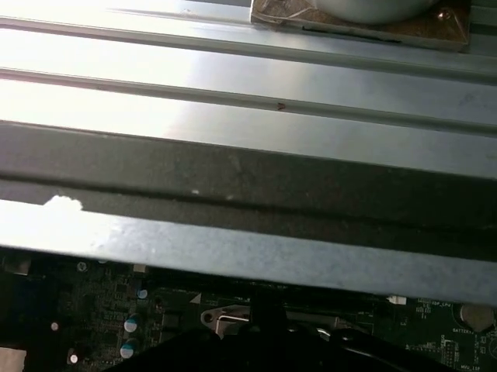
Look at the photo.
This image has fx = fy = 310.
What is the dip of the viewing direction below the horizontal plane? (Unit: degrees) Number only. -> 82
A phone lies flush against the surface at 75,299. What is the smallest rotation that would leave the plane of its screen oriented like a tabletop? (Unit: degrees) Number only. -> 2
